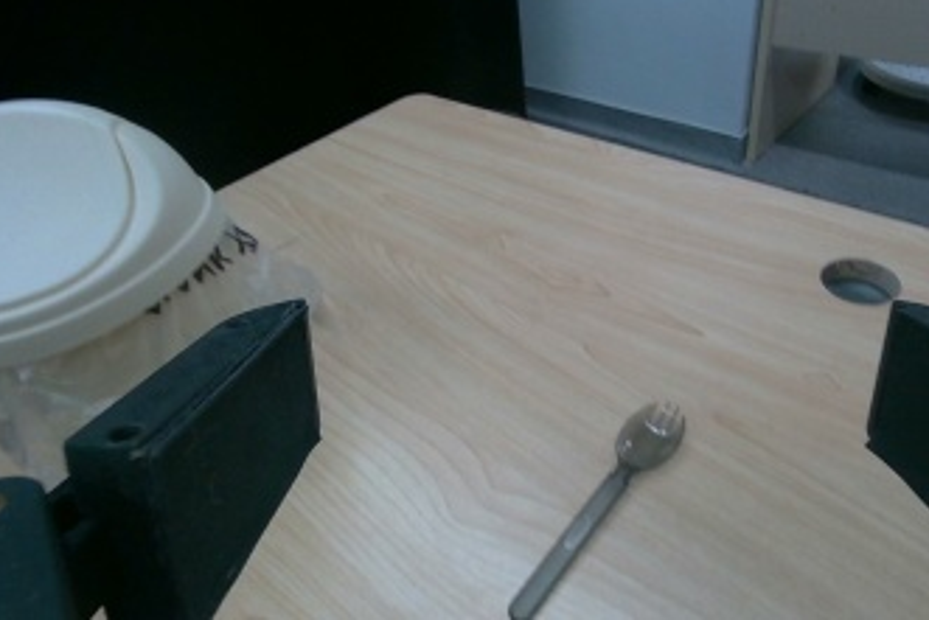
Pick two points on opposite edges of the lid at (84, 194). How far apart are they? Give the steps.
Physical size ≈ 10.3 cm
Edges: (84, 108), (84, 340)
Apparent size = 340 − 108 = 232 px
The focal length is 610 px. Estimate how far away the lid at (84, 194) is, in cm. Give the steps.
Depth = focal length × physical size / apparent size = 610 × 10.3 / 232 = 27.1 cm
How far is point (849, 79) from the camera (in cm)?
196.0
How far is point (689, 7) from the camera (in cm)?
151.7
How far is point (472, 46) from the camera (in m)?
1.631
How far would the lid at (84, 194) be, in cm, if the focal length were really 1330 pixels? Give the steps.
Depth = focal length × physical size / apparent size = 1330 × 10.3 / 232 = 59.0 cm
